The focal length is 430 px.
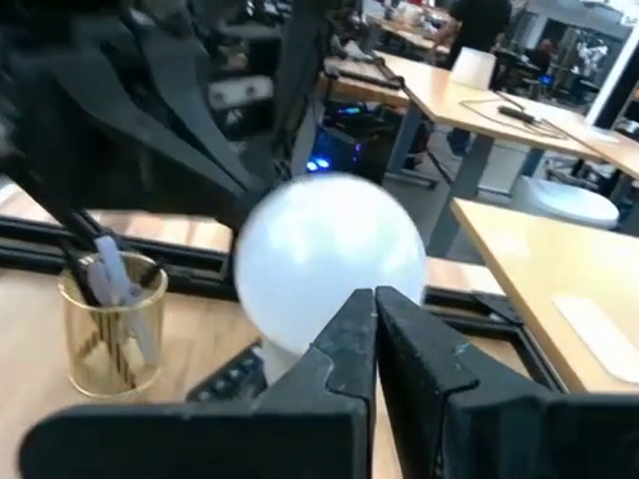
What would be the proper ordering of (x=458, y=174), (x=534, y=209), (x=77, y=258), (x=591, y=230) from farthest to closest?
1. (x=458, y=174)
2. (x=534, y=209)
3. (x=591, y=230)
4. (x=77, y=258)

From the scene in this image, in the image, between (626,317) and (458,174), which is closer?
(626,317)

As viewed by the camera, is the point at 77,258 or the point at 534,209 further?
the point at 534,209

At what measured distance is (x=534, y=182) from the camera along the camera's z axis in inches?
73.85

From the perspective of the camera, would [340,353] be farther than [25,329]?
No

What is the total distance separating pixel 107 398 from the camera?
37.5 cm

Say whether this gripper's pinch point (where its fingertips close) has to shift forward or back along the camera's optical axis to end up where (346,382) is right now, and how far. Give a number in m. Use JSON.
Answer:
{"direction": "back", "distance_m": 0.048}

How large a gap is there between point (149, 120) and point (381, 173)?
258.9 centimetres

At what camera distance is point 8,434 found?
1.085 feet

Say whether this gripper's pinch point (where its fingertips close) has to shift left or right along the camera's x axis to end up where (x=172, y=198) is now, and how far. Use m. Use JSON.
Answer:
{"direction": "left", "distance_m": 0.064}

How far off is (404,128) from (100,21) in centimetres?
286.1

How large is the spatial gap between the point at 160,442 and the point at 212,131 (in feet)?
0.427

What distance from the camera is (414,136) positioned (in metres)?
3.015

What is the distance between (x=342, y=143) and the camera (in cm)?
236.5

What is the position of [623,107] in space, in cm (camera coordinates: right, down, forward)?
(181.0, -78.8, 247.7)

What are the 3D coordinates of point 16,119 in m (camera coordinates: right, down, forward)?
(-0.101, -0.040, 0.144)

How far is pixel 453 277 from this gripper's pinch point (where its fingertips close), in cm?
60.8

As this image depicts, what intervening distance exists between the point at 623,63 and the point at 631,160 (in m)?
0.633

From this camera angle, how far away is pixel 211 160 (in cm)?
14.2

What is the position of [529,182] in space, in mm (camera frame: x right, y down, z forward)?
(923, -249, 1859)

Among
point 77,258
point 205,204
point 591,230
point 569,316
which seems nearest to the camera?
point 205,204

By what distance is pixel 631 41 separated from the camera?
2.364 metres

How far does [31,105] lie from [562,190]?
2.076 metres

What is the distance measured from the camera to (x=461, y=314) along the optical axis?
0.578 m

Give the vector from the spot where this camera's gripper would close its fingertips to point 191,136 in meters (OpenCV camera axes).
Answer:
(-0.058, -0.053, 0.039)

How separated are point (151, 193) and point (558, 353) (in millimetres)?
609

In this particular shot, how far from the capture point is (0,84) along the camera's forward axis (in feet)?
0.480
